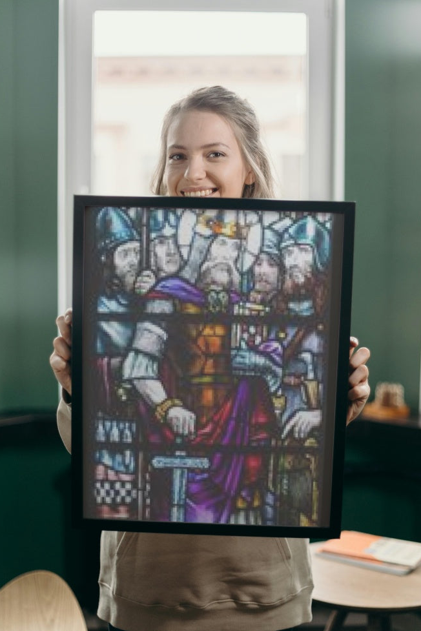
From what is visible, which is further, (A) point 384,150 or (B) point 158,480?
(A) point 384,150

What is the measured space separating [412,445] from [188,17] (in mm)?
1722

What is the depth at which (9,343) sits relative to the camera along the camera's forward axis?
2.51 metres

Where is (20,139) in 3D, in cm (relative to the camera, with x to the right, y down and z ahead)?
(-68, -63, 250)

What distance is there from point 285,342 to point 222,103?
451 mm

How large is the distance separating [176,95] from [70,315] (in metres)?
1.82

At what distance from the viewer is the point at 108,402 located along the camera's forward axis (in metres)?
0.91

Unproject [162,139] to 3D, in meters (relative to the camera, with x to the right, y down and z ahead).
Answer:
(-0.08, -0.30, 1.19)

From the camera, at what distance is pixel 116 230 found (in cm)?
89

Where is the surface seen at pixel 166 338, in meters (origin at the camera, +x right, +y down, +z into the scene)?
(-0.06, 0.03, 0.89)

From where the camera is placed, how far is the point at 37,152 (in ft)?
8.21

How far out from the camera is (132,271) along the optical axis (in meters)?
0.89

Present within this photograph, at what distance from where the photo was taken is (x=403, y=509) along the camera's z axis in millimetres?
2458

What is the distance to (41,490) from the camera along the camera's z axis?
2.49 m

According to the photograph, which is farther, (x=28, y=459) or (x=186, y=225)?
(x=28, y=459)

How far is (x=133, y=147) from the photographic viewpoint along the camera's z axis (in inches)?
102

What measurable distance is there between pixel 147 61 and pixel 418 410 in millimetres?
1608

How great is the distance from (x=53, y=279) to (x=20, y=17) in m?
0.93

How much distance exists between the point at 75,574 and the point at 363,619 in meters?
1.05

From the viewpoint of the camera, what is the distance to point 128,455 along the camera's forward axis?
909mm

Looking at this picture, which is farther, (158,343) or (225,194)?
(225,194)

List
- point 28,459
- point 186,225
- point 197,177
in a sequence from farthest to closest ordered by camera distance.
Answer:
1. point 28,459
2. point 197,177
3. point 186,225

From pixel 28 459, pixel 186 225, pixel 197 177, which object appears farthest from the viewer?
pixel 28 459
